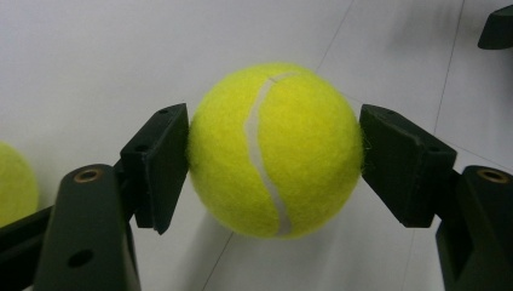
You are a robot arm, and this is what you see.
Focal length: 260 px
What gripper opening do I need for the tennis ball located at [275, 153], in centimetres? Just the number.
6.7
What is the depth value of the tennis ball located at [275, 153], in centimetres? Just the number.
8.6
